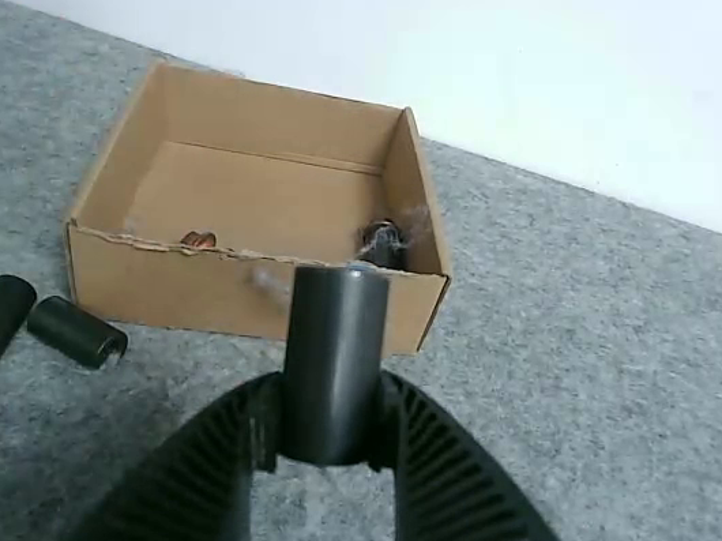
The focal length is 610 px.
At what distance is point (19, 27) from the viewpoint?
44.6cm

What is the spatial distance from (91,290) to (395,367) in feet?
0.43

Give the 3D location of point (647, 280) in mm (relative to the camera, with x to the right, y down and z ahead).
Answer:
(176, 6, 378)

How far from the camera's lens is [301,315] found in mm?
121

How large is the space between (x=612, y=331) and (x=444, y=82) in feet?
0.69

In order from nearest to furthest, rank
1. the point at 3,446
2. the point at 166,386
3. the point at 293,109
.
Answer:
the point at 3,446
the point at 166,386
the point at 293,109

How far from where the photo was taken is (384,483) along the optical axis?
231mm

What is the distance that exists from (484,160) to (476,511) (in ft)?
1.27

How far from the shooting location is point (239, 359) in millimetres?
261

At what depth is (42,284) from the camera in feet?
0.88

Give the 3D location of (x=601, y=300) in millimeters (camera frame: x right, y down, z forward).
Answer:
(137, 17, 352)

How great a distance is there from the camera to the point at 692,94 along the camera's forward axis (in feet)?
1.32

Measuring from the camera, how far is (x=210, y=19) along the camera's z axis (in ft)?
1.48

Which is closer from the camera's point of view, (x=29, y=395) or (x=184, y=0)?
(x=29, y=395)

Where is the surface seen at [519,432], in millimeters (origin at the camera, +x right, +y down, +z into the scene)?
(68, 70, 265)

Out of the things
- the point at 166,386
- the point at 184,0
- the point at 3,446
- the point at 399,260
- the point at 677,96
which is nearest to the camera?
the point at 3,446

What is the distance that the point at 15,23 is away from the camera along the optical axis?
17.62 inches

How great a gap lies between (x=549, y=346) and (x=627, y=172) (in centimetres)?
19.6

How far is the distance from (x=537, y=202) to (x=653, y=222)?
87 mm

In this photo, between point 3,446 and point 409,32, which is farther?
point 409,32

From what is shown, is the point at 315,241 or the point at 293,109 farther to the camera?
the point at 293,109

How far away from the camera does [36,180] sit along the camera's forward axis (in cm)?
32.1

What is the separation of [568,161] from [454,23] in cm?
12.9
